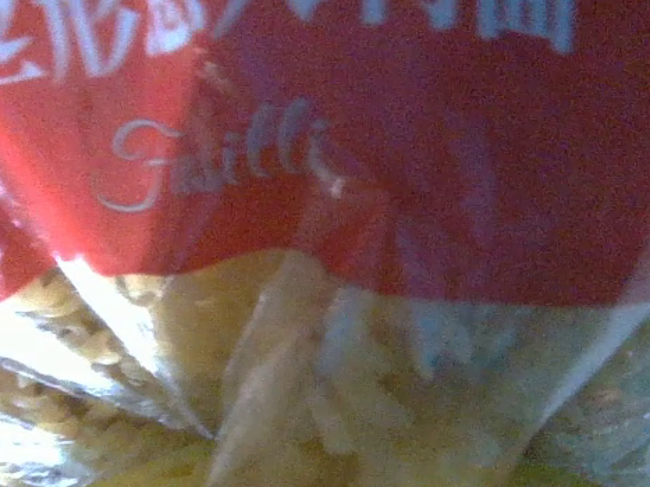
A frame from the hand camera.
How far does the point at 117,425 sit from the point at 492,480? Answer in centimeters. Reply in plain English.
About 5.5 centimeters apart.
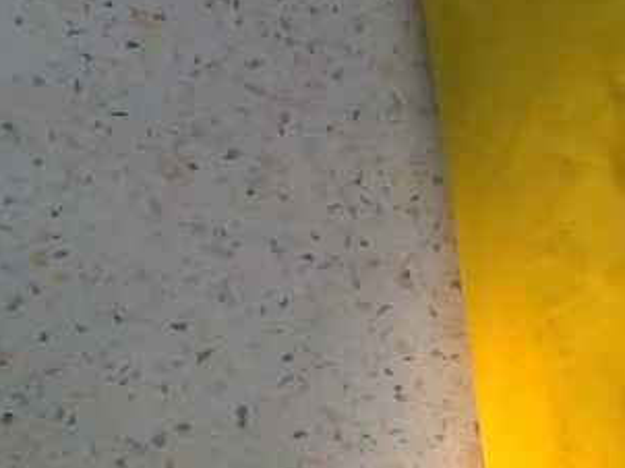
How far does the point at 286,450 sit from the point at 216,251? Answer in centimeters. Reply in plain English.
About 4.3 centimeters apart.
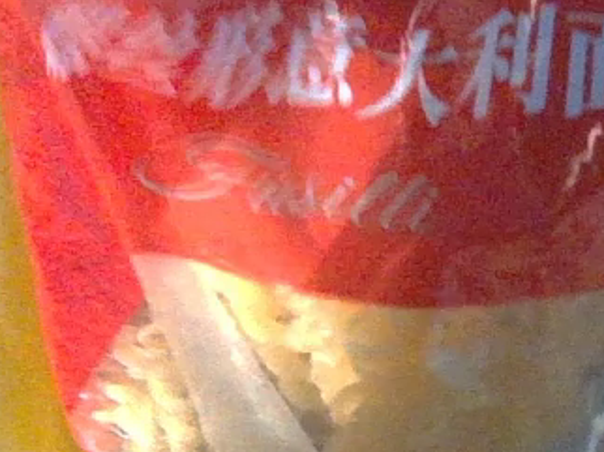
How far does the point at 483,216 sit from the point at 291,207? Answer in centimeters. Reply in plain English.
About 2.4 centimeters apart.
